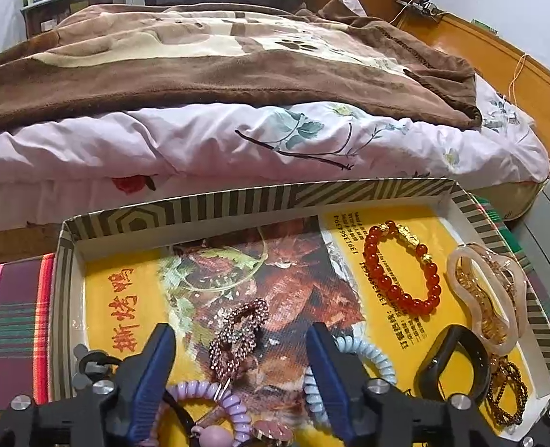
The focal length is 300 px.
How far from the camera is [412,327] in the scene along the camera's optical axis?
0.565 feet

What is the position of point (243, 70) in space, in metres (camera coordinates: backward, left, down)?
(-0.553, 0.057, -0.318)

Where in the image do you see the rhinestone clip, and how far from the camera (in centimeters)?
(239, 338), 14.9 centimeters

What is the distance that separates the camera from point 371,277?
0.633 ft

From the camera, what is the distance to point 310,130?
44.5cm

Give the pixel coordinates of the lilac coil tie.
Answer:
(199, 435)

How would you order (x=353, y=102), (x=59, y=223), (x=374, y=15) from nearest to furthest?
(x=59, y=223)
(x=353, y=102)
(x=374, y=15)

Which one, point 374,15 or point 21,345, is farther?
point 374,15

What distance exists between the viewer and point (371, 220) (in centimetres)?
23.4

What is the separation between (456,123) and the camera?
67.1cm

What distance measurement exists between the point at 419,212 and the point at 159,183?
34.0 centimetres

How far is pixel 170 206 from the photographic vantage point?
169mm

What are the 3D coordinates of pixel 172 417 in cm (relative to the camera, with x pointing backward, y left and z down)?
(-11.2, 4.7, 9.2)

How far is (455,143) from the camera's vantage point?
0.58 meters

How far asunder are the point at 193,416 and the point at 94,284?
99mm

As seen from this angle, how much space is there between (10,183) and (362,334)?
49.1 centimetres

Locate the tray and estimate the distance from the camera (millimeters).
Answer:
(247,199), 188 millimeters

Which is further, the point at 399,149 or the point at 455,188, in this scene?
the point at 399,149

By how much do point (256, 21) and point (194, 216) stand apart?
131.8cm

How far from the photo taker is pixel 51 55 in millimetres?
427
